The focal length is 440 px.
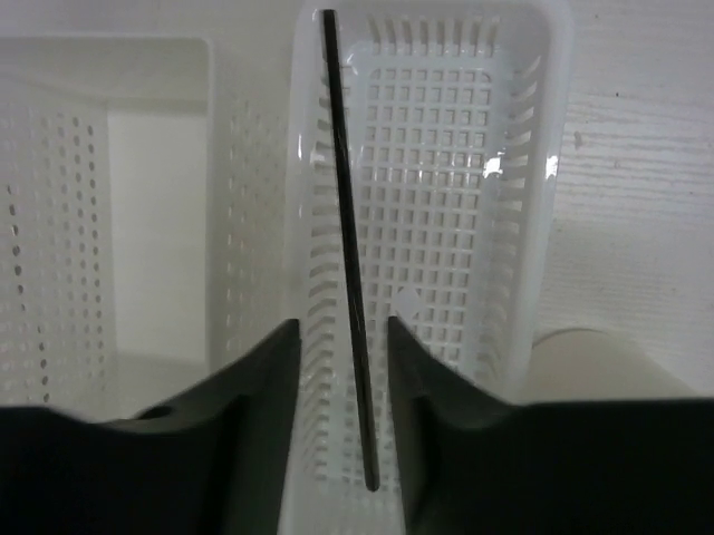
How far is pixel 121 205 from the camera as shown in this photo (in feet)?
0.802

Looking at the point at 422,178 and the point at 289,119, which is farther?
the point at 422,178

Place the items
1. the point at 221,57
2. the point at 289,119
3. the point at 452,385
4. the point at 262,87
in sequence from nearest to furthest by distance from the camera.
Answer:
the point at 452,385
the point at 221,57
the point at 262,87
the point at 289,119

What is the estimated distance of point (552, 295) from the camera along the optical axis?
21.3cm

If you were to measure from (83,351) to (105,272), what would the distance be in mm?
45

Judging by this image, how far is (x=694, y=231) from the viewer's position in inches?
7.75

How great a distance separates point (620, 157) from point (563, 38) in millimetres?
67

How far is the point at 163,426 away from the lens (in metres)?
0.060

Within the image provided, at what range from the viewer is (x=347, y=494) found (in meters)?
0.251

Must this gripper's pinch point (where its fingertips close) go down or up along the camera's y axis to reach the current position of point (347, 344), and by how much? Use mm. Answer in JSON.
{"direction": "down", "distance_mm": 20}

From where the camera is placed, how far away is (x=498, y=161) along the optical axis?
0.666 feet

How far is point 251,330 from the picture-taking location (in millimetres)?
170

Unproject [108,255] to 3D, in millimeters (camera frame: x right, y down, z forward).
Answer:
(-142, -8, 248)

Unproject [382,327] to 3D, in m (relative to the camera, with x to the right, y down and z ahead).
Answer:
(0.012, 0.029, 0.229)

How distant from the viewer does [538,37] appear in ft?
0.550

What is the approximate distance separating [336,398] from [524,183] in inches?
5.73

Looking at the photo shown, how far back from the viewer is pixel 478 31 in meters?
0.185

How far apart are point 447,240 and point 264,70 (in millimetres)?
124

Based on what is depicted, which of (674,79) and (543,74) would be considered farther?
(674,79)

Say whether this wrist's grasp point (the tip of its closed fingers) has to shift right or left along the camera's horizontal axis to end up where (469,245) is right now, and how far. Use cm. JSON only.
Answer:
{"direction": "right", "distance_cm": 5.8}

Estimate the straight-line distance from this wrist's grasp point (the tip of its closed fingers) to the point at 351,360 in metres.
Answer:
0.090

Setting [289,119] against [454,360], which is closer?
[289,119]

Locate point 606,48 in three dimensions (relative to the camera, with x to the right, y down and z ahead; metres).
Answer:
(0.108, -0.097, 0.190)

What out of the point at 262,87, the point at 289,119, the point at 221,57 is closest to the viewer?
the point at 221,57

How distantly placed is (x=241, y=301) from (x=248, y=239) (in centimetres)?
2.3

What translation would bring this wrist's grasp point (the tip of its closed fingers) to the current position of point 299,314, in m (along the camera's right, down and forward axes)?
(-0.022, 0.001, 0.053)

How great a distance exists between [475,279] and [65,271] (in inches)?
8.10
